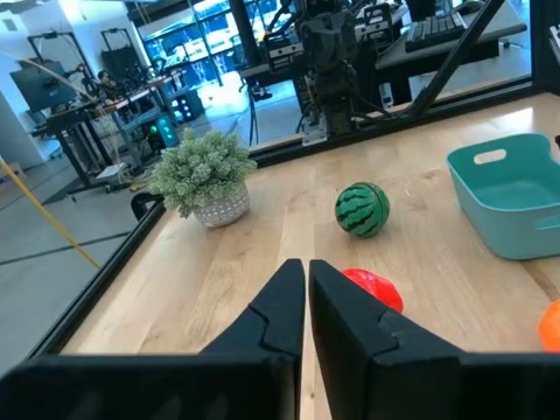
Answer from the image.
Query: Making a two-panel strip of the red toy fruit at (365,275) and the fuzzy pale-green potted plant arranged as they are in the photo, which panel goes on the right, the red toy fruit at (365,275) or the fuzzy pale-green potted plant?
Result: the red toy fruit
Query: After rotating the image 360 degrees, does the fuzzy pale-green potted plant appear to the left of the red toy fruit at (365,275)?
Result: yes
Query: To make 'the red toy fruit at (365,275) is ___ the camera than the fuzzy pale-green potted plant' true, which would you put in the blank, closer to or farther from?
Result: closer to
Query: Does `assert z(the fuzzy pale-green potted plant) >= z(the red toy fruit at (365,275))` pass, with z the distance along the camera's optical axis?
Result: yes
